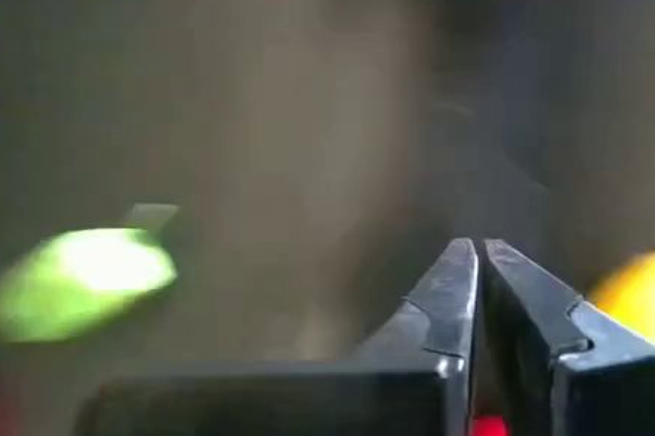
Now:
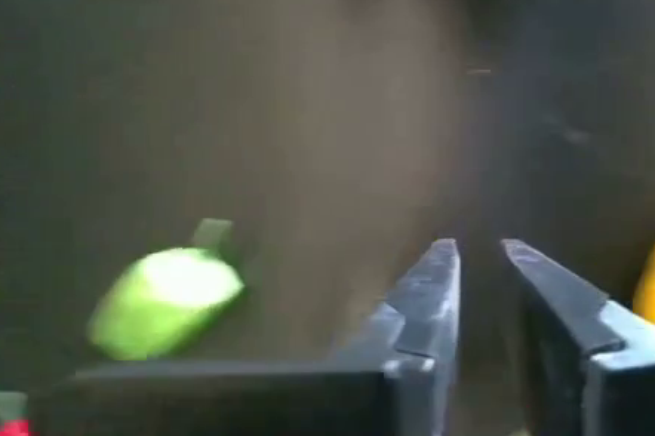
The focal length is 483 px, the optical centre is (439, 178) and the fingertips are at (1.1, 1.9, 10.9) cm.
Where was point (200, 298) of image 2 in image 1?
[125, 284]
